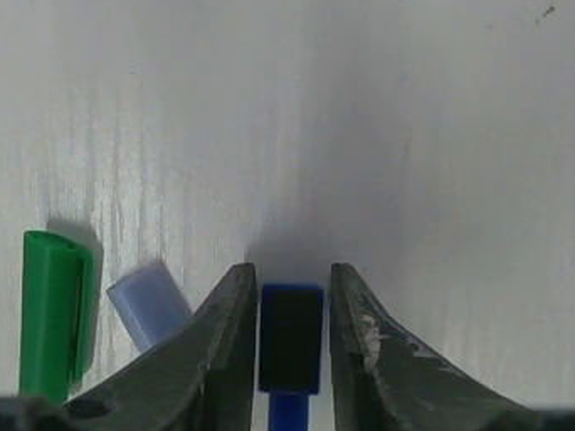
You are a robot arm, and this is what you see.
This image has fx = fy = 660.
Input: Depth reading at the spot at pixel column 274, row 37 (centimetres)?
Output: 14.1 cm
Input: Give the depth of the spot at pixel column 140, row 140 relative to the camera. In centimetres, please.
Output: 14.6 cm
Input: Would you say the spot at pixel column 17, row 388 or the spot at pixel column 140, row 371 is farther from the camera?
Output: the spot at pixel column 17, row 388
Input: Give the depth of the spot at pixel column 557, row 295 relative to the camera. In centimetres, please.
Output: 14.8 cm
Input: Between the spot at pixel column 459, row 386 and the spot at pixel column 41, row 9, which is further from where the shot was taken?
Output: the spot at pixel column 41, row 9
